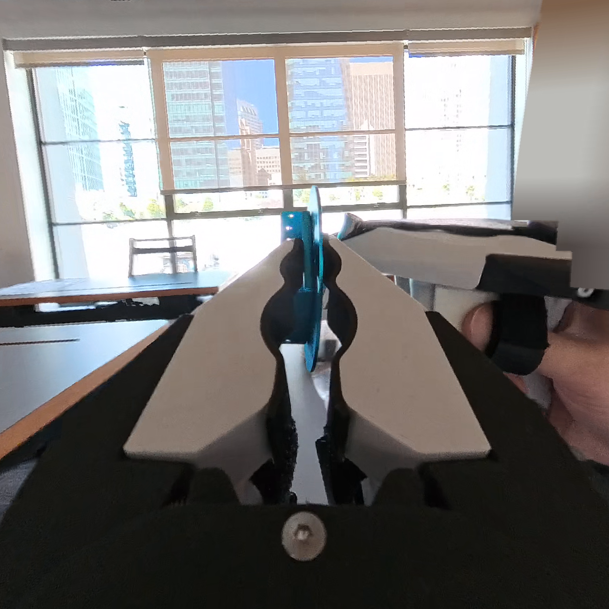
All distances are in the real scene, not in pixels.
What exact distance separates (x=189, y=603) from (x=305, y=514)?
1.7cm

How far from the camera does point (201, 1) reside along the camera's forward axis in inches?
124.58

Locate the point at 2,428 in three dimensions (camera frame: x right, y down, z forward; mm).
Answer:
(-375, 150, 495)

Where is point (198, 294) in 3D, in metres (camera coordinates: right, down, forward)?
(-0.466, -0.060, 1.695)

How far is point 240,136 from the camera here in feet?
12.171

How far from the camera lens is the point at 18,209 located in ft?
11.464

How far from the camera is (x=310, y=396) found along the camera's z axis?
65.0 centimetres

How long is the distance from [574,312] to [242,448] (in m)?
0.171

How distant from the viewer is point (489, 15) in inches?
127.13

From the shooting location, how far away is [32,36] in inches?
126.09

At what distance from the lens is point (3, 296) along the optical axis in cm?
176.9

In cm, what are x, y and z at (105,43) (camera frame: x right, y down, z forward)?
(-178.0, -237.2, 323.6)

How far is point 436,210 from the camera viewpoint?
3.916 metres

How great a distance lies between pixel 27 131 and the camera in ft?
11.576

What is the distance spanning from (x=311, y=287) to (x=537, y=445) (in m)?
0.085
